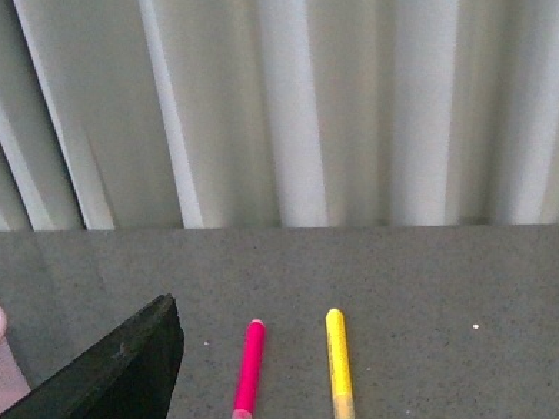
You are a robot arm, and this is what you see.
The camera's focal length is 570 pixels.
If this photo were rotated a full 360 degrees, would the pink pen located at column 246, row 398 end up to the right or left of the yellow marker located at column 340, row 383?
left
If the arm must approach the pink pen located at column 246, row 398 from the side without crossing over the yellow marker located at column 340, row 383 in the image, should it come from the right or left?
left
